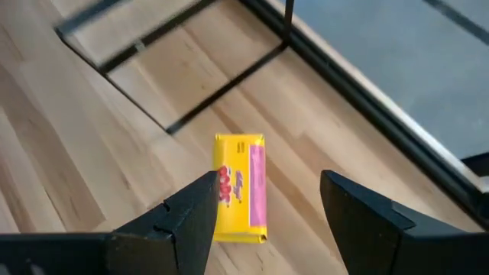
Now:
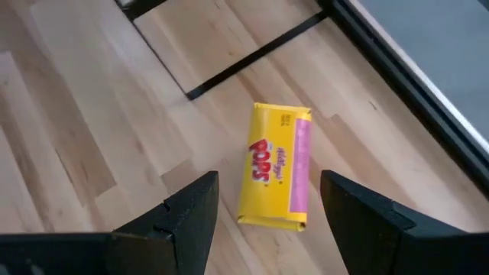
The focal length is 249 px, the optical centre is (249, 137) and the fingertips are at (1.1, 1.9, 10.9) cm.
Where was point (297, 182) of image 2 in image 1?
[255, 200]
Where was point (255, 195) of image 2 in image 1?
[219, 214]
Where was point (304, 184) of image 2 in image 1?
[261, 201]
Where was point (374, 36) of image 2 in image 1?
[328, 60]
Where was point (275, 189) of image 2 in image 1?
[235, 208]
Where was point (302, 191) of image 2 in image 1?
[261, 207]
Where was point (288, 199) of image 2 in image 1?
[248, 216]
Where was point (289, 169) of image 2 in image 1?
[247, 189]
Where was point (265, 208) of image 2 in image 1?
[228, 226]
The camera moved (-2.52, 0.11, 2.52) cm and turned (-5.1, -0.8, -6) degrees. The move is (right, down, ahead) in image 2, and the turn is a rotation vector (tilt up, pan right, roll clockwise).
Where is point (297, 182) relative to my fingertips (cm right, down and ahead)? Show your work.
Same point in image 1: (255, 200)
Lens distortion: small
Corrected for the turn = (255, 200) rotated by (5.1, 0.8, 6) degrees = (253, 177)
Disparity in x = 253 − 297 = -44 px
Pixels from centre = 253 − 249 = 4 px
Depth = (focal length × move right − pixels from centre × move ahead) ÷ disparity = (249 × (-2.52) − 4 × 2.52) ÷ (-44) = (-627.48 − 10.08) ÷ (-44) = -637.56 ÷ (-44) = 14.5 cm
Right of the camera = (x − centre x) × depth ÷ focal length = (297 − 249) × 14.5 ÷ 249 = 2.8 cm
Down from the camera = (y − centre y) × depth ÷ focal length = (182 − 137) × 14.5 ÷ 249 = 2.6 cm
Offset = (right, down, depth) − fingertips = (2.8, 2.6, 14.5) − (1.1, 1.9, 10.9) = (1.7, 0.7, 3.6) cm
Would the fingertips close on that exact spot? no
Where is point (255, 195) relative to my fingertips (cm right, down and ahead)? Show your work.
Same point in image 1: (219, 214)
Lens distortion: small
Corrected for the turn = (219, 214) rotated by (5.1, 0.8, 6) degrees = (217, 187)
Disparity in x = 217 − 255 = -38 px
Pixels from centre = 217 − 249 = -32 px
Depth = (focal length × move right − pixels from centre × move ahead) ÷ disparity = (249 × (-2.52) − (-32) × 2.52) ÷ (-38) = (-627.48 − (-80.64)) ÷ (-38) = -546.84 ÷ (-38) = 14.4 cm
Right of the camera = (x − centre x) × depth ÷ focal length = (255 − 249) × 14.4 ÷ 249 = 0.3 cm
Down from the camera = (y − centre y) × depth ÷ focal length = (195 − 137) × 14.4 ÷ 249 = 3.4 cm
Offset = (right, down, depth) − fingertips = (0.3, 3.4, 14.4) − (1.1, 1.9, 10.9) = (-0.8, 1.5, 3.5) cm
Would the fingertips close on that exact spot? no
